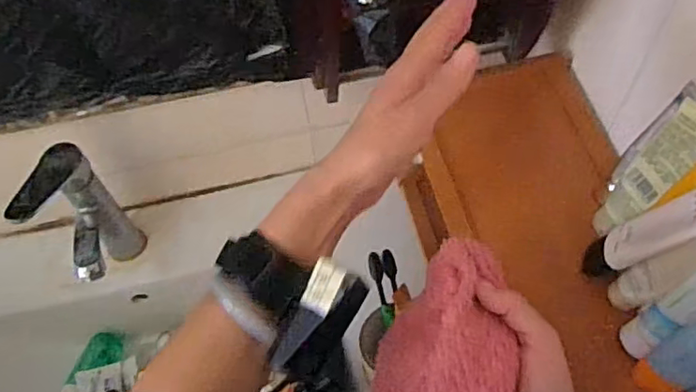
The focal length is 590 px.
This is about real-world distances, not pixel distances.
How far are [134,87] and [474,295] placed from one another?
43.9 centimetres

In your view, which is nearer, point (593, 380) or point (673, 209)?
point (673, 209)

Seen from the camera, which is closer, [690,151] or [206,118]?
[690,151]

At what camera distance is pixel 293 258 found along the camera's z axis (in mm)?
367

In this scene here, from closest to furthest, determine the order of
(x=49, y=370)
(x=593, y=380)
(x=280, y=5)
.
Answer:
1. (x=593, y=380)
2. (x=280, y=5)
3. (x=49, y=370)

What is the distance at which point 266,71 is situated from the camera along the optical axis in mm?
637

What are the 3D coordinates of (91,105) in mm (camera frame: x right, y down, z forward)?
(-264, -91, 633)

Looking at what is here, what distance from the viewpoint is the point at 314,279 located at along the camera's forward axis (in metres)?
0.346

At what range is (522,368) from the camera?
0.350 m

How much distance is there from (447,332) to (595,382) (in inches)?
9.77

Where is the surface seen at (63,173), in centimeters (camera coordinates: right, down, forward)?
(-28.8, -2.0, 61.5)

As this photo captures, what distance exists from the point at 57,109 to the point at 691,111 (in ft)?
1.913

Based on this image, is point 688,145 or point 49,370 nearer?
point 688,145

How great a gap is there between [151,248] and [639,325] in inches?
22.93

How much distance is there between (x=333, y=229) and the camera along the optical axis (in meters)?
0.372

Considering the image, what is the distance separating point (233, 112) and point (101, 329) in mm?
330

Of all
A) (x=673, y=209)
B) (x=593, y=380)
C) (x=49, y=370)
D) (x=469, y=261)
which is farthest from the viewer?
(x=49, y=370)

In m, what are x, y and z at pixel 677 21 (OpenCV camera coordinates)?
(0.263, -0.138, 0.477)

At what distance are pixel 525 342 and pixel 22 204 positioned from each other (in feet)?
1.630

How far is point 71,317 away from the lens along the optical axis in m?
0.750

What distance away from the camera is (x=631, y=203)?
506mm

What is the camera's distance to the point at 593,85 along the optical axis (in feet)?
2.027

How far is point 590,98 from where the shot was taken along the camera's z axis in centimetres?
62.7
